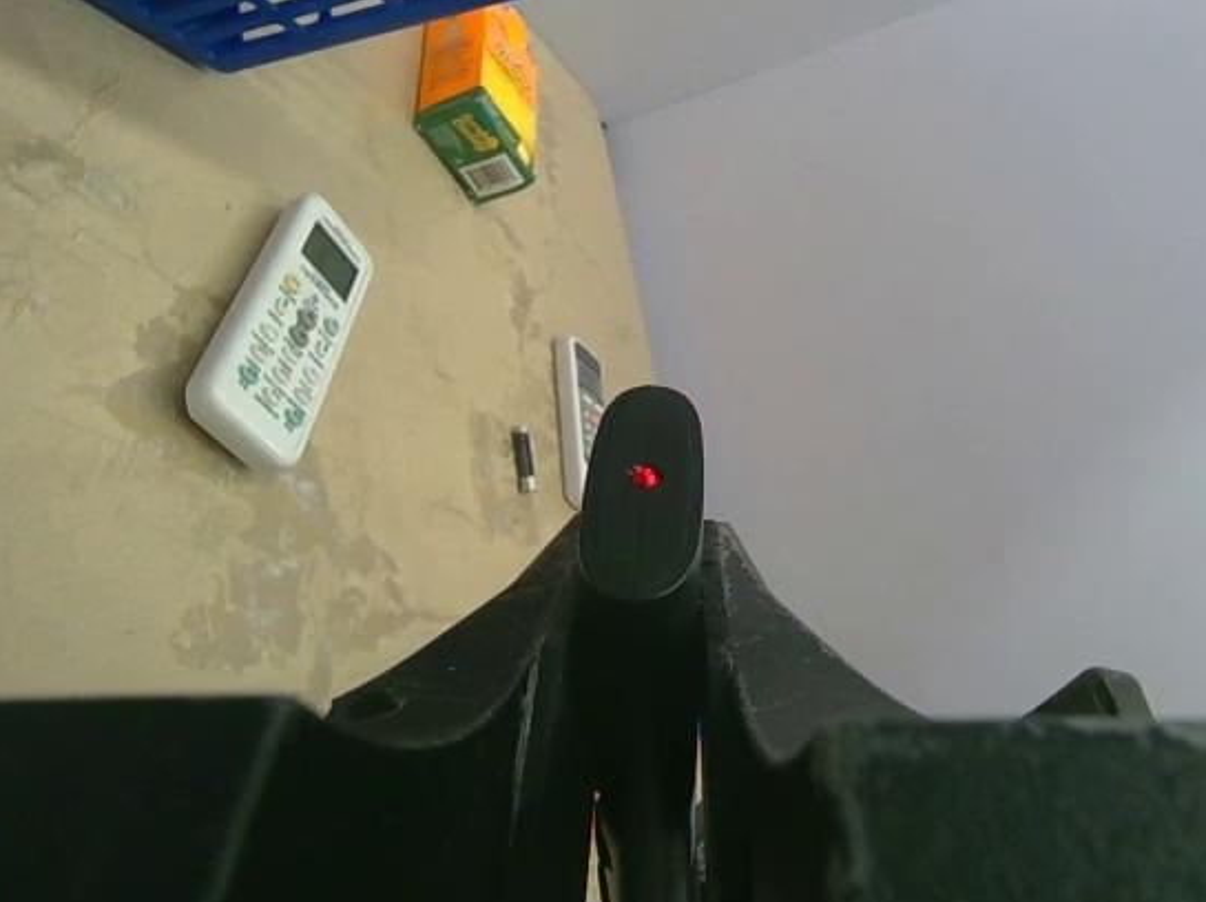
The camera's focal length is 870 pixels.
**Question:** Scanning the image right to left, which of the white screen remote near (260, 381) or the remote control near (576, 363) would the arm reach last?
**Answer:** the white screen remote

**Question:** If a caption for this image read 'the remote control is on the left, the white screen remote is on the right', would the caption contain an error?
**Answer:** yes

